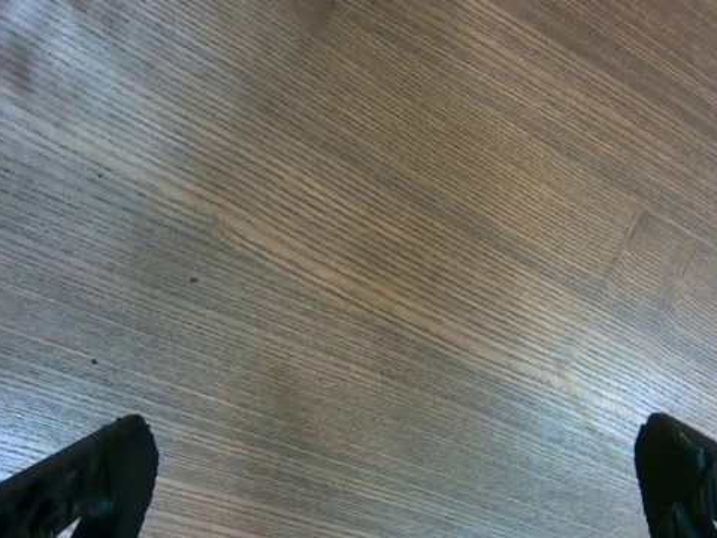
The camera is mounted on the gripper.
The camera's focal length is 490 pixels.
the spot at x=205, y=336 observed depth (cm): 19
depth reading for the spot at x=272, y=175 (cm): 19
depth order the spot at x=200, y=38 vs the spot at x=716, y=85 - farther: spot at x=716, y=85
